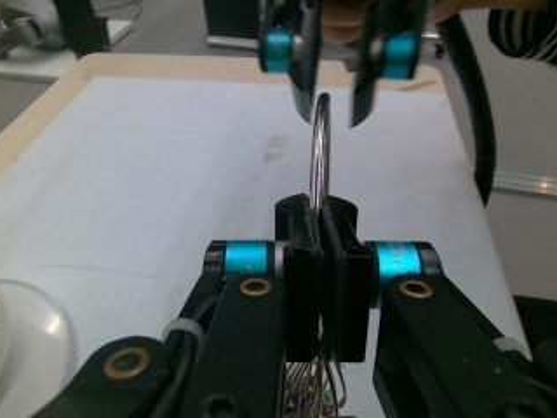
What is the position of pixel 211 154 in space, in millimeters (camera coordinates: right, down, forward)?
(-76, -62, 427)

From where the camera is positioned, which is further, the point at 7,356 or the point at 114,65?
the point at 114,65

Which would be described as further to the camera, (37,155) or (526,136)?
(526,136)

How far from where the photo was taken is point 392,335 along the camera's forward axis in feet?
0.228

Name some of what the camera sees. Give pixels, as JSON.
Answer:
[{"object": "wire ring", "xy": [321, 148]}]

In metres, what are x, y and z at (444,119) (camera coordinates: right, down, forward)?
(0.205, -0.111, 0.465)

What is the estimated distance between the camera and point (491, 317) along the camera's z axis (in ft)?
0.937

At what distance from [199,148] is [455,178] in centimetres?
28.0

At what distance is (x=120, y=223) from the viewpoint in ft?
1.174

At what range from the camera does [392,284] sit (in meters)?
0.073

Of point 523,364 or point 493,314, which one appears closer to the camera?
point 523,364

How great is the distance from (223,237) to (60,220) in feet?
0.538

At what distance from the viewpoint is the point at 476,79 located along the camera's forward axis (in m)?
0.287

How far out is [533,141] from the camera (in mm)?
1498

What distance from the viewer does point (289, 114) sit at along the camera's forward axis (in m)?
0.479

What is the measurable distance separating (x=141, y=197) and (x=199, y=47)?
6.492ft

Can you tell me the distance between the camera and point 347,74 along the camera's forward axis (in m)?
0.566

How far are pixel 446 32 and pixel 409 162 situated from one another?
17.1 cm
